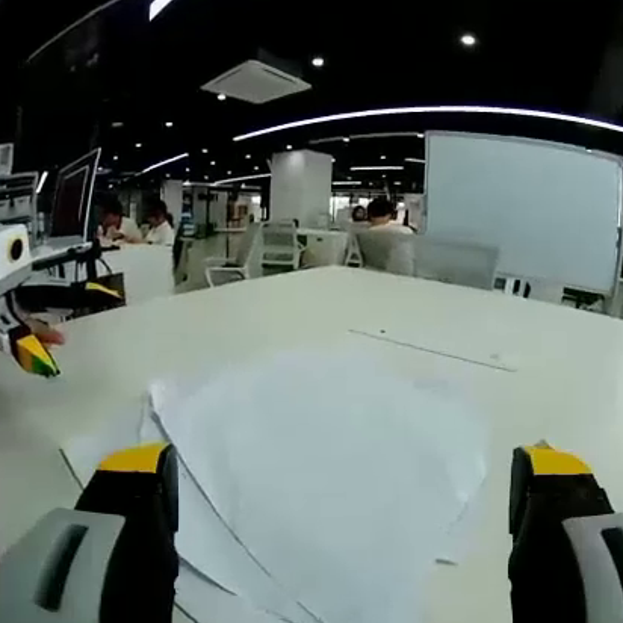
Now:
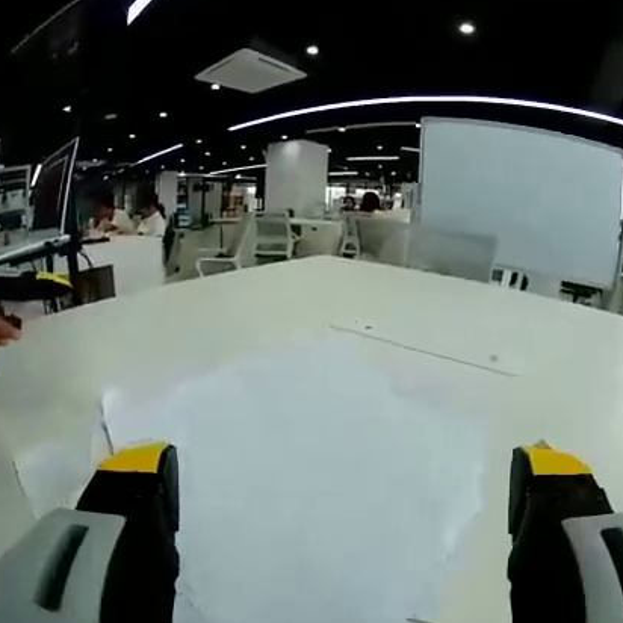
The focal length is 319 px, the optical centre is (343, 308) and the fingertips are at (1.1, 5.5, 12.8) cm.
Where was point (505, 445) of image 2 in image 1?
[507, 443]
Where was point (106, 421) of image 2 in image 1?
[157, 412]
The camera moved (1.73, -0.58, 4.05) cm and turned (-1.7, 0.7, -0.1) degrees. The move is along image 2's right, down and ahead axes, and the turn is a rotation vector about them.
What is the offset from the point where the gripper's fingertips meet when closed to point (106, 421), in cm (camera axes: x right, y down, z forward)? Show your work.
In image 1: (157, 412)
Lens distortion: too large to triangulate
Depth by eye: about 20.7 cm
Right of the camera: about -20.6 cm
Down from the camera: about 9.8 cm
Offset = (right, down, depth) - fingertips = (-20.6, 9.8, 20.7) - (1.1, 5.5, 12.8) = (-21.7, 4.3, 7.9) cm
If I closed now, would that point be between the fingertips? no
